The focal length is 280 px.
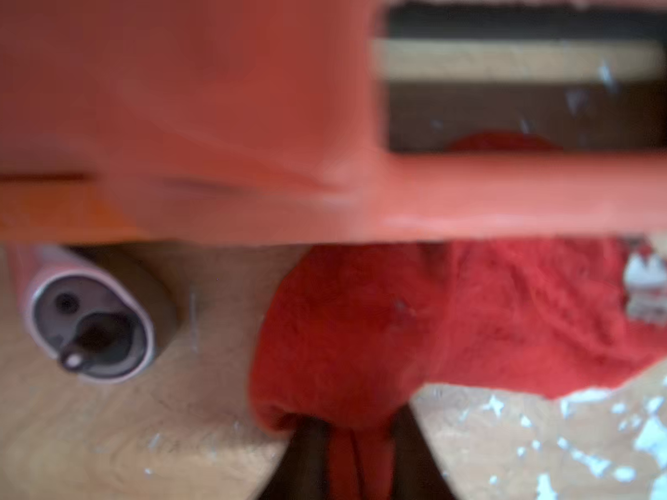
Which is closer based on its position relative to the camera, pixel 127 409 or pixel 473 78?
pixel 473 78

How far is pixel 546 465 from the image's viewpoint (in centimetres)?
10.2

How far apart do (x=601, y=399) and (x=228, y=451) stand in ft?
0.444

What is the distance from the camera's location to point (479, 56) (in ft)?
0.247

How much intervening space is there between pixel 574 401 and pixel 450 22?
4.96 inches

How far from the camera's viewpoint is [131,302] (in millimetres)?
75

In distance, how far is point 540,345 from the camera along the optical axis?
85mm

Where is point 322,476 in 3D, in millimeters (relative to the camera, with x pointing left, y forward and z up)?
(3, 73, -54)

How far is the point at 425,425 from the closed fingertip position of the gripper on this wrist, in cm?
2.7

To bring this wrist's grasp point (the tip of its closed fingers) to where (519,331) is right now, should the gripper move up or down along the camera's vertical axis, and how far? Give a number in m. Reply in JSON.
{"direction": "up", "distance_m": 0.024}

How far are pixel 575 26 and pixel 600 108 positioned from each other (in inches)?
0.92

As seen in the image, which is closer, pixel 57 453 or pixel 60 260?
pixel 60 260

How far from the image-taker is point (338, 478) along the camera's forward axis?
0.250 feet

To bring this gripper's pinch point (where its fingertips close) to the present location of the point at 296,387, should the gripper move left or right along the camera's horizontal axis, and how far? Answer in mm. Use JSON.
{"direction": "left", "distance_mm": 18}

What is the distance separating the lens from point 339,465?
0.254 feet

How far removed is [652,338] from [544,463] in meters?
0.057

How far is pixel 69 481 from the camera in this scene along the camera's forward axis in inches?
4.02

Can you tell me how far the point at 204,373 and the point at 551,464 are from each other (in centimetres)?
13.0

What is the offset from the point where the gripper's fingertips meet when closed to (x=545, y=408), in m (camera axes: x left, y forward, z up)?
(-0.069, 0.001, -0.006)

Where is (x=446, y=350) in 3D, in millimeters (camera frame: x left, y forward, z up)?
(-36, 86, -29)

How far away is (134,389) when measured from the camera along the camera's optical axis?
96mm

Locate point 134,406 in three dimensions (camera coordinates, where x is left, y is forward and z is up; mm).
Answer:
(64, 97, -47)

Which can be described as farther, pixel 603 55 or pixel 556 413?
pixel 556 413

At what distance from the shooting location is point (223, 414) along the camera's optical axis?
0.099m

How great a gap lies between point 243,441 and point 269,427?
0.016 m
